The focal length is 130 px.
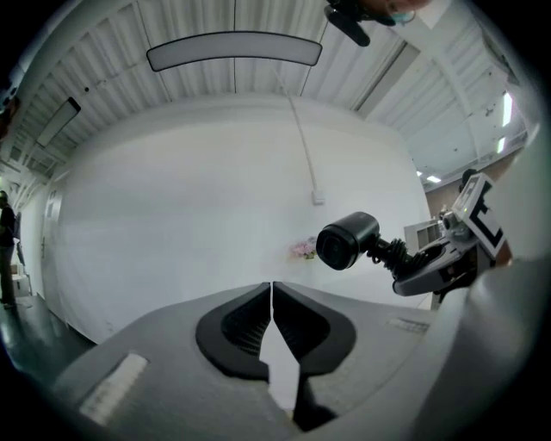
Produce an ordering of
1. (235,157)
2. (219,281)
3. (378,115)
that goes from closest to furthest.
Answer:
(219,281) → (235,157) → (378,115)

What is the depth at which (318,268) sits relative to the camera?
30.57 inches

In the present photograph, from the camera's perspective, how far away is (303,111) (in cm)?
110.2

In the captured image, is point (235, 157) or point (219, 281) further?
point (235, 157)

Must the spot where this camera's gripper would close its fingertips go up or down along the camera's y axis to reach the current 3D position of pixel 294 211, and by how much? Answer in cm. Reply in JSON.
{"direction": "up", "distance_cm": 9.8}

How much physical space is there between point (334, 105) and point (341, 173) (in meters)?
1.112

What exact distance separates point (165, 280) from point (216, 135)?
3.538 feet

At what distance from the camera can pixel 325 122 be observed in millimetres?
1116

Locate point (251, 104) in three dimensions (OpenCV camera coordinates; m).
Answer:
(-0.216, -1.107, 1.018)

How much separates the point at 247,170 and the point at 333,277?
3.029ft

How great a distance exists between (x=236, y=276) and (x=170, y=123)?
4.675ft

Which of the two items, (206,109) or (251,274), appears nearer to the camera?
(251,274)

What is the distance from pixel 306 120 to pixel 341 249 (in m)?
1.367

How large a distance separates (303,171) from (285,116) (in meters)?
0.632

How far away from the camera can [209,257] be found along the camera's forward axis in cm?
68.6

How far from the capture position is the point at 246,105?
39.58 inches

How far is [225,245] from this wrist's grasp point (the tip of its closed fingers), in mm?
679

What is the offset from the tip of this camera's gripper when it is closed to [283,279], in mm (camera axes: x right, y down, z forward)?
(48, 308, 614)

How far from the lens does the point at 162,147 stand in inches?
30.84

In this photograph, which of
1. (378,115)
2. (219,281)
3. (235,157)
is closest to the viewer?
(219,281)

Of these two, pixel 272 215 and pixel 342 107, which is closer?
pixel 272 215

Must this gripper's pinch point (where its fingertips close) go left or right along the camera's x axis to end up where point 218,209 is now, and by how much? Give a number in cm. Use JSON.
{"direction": "left", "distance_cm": 34.8}

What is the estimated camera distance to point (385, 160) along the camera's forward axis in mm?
1174

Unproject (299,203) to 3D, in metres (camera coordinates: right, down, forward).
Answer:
(0.166, -0.098, 0.852)

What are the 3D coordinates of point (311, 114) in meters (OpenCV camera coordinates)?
(0.385, -1.083, 1.112)

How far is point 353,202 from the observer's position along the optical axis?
937 millimetres

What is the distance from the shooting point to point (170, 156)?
779 millimetres
